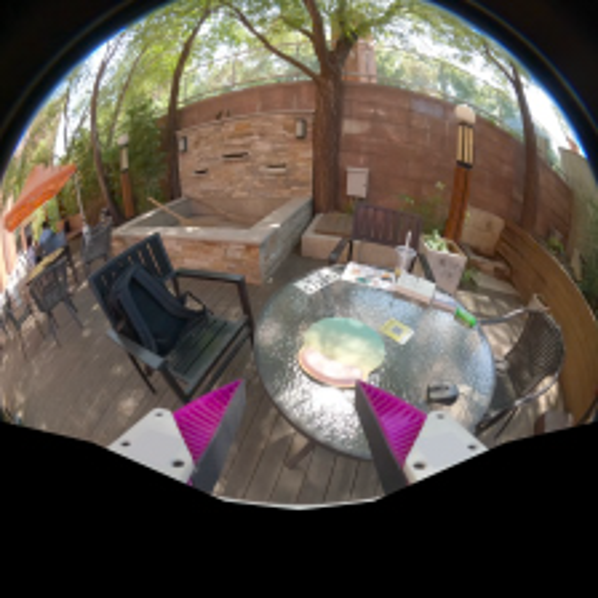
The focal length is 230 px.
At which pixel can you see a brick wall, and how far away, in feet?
(268, 148), 10.0 feet
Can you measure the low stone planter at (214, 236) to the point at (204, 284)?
My estimate is 1.7 feet.
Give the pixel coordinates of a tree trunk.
(327, 134)
